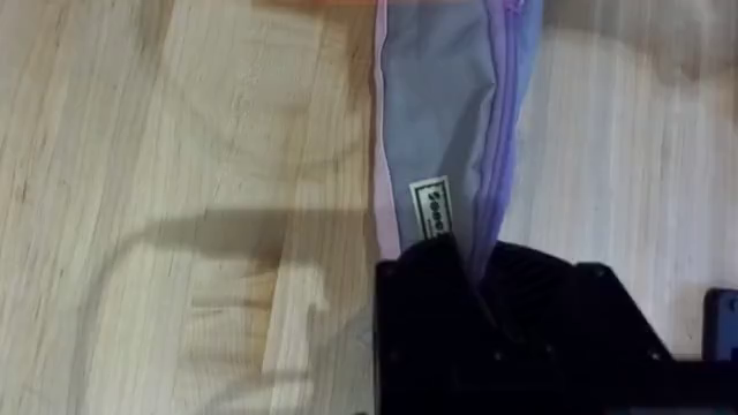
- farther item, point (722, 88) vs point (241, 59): point (722, 88)
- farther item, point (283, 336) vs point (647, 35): point (647, 35)
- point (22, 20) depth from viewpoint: 24 centimetres
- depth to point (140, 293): 24 centimetres
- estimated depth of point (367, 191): 26 centimetres
